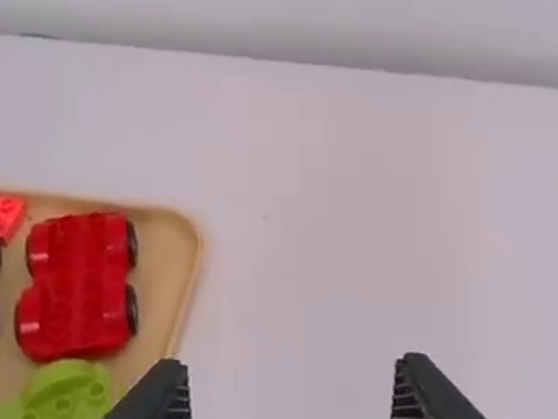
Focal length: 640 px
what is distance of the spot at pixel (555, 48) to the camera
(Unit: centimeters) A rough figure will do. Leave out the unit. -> 54
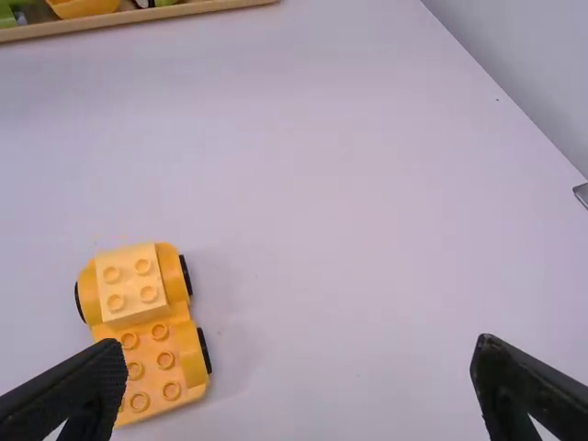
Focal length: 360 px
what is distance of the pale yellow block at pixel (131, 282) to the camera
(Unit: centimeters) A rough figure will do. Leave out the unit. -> 19
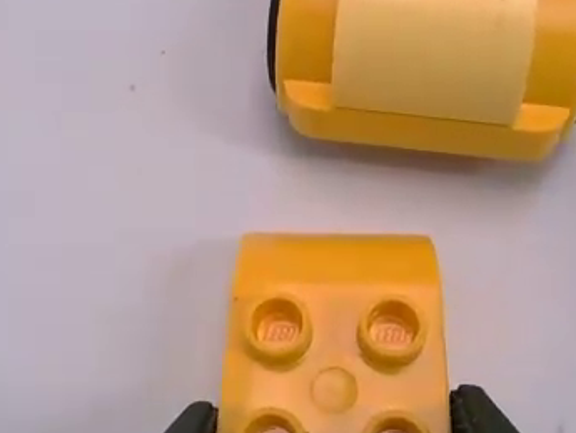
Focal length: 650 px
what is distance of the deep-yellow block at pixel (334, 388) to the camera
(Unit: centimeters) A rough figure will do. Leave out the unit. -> 9
